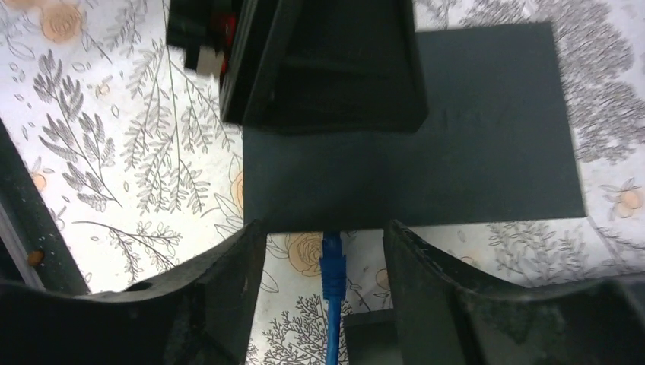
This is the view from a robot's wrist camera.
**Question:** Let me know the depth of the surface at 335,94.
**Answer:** I'd say 0.113 metres.

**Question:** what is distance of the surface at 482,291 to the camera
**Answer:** I'd estimate 0.068 metres.

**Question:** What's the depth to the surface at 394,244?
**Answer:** Its depth is about 0.124 metres.

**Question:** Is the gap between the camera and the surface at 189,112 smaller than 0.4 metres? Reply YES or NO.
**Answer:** YES

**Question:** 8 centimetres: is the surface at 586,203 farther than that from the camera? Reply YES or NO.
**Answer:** YES

